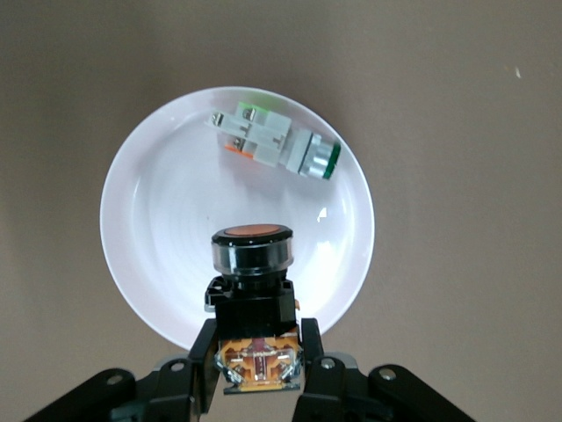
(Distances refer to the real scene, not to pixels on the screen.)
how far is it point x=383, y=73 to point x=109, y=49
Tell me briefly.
Close to 187 millimeters.
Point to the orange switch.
x=252, y=265
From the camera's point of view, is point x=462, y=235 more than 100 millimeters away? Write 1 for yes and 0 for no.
1
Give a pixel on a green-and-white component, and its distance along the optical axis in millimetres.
x=274, y=143, 199 millimeters
